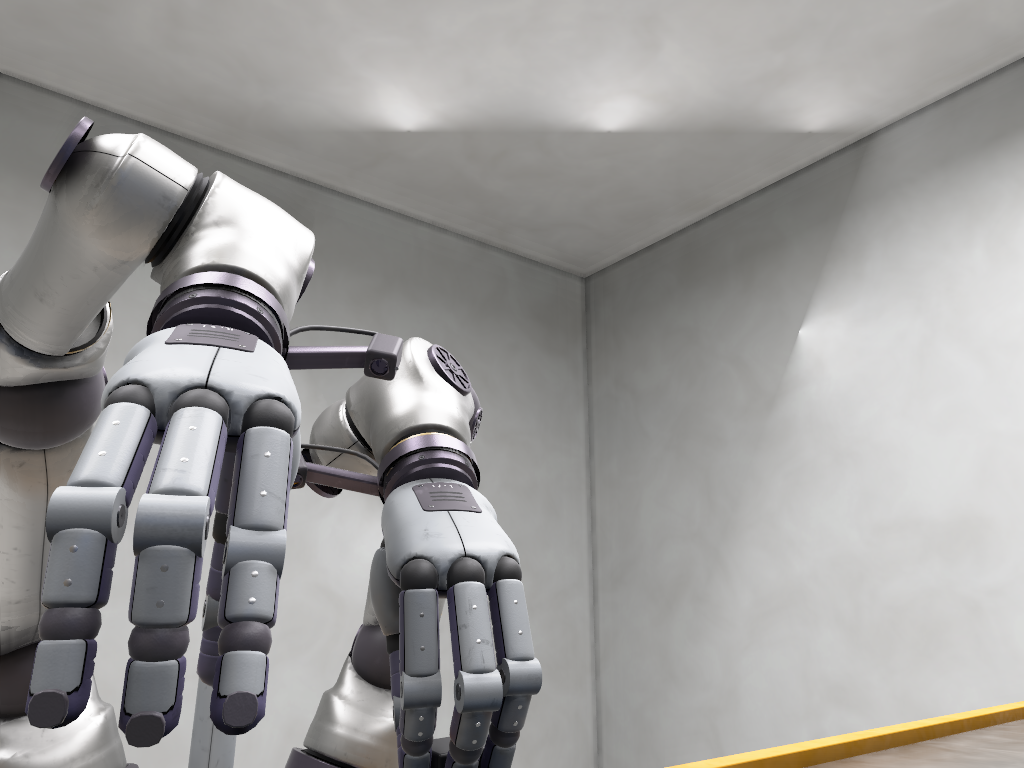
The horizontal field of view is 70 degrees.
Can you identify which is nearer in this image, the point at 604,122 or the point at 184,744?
the point at 184,744

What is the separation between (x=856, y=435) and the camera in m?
3.411

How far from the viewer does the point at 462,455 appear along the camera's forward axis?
0.462 meters

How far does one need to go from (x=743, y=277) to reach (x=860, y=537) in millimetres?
1550

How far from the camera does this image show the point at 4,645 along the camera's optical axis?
706 millimetres

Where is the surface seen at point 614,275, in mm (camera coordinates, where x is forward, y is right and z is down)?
(4989, 704, -746)

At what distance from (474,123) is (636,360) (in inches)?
73.33

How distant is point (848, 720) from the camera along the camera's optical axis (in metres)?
3.209

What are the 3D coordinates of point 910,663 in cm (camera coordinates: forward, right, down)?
(304.8, 167.3, 117.3)

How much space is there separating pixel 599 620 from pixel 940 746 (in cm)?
372.2

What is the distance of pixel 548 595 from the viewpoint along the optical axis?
4395 mm

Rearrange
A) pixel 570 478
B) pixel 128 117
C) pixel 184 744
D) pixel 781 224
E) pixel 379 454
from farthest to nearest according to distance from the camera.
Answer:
pixel 570 478 → pixel 781 224 → pixel 128 117 → pixel 184 744 → pixel 379 454

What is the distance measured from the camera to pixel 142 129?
11.672 feet

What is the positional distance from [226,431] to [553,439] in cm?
448.8

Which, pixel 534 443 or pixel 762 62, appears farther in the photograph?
pixel 534 443

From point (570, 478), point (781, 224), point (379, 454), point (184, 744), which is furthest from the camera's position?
point (570, 478)

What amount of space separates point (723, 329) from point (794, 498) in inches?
41.46

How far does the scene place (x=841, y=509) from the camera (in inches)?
134.08

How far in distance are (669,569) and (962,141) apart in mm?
2586

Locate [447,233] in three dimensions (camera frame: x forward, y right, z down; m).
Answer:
(4.570, -0.406, -0.947)

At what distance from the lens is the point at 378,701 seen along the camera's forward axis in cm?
91.9

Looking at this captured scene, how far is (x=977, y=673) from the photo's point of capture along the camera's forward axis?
284.7cm

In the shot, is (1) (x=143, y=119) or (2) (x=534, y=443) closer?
(1) (x=143, y=119)
